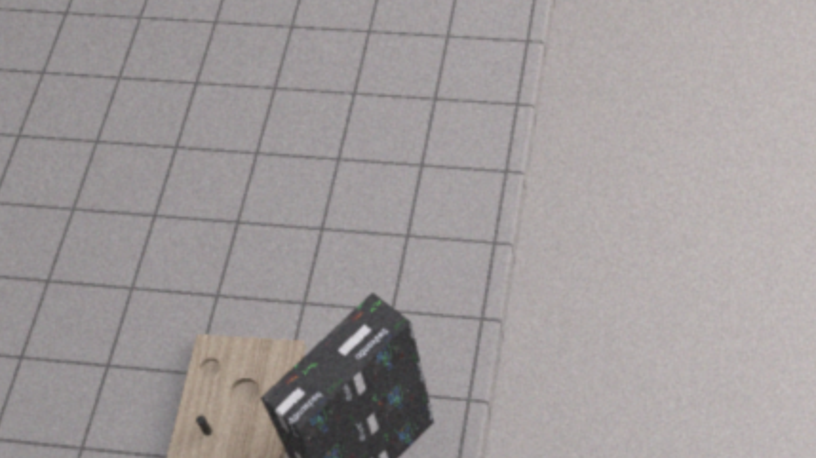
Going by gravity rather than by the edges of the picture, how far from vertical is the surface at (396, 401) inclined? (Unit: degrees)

0°

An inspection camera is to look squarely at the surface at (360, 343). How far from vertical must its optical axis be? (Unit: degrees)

0°

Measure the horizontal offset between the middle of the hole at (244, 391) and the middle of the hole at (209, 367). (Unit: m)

0.030 m

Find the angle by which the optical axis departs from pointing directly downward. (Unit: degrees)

35°

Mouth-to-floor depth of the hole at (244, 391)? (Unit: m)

0.006 m

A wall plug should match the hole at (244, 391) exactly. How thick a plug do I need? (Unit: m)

0.019 m

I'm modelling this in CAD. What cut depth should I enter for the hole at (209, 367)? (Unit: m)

0.004 m

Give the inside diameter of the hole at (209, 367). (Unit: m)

0.014 m

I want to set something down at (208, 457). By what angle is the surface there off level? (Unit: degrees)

0°

